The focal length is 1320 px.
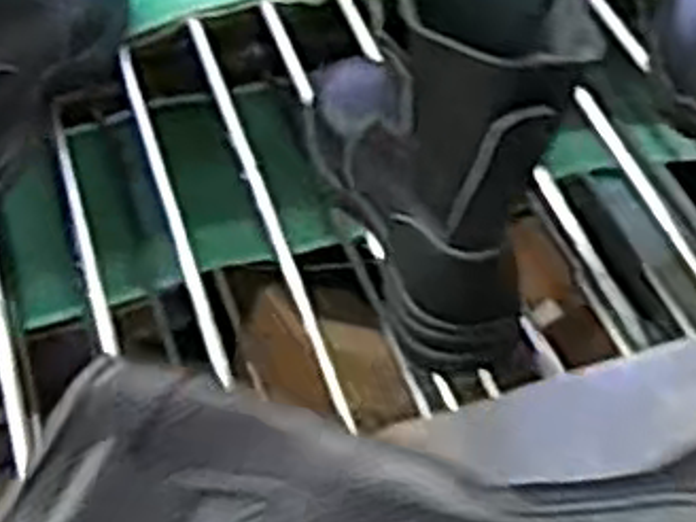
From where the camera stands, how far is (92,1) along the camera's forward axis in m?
1.104

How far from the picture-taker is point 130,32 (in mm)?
1173

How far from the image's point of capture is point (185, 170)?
1408 millimetres

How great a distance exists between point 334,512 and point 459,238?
42.4cm

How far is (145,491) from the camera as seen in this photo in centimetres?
42.6

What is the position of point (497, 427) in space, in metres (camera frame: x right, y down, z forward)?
(0.100, 0.111, 0.899)

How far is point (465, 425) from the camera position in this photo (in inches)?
35.45

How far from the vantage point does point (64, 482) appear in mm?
427

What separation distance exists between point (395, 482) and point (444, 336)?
0.470 m

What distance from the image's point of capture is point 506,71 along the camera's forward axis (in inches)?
28.48

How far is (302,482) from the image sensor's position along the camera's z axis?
1.379 feet

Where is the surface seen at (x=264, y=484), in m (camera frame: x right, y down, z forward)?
(-0.027, 0.071, 0.422)

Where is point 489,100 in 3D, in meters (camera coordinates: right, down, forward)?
(0.078, -0.090, 0.737)

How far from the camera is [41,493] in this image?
1.397 feet
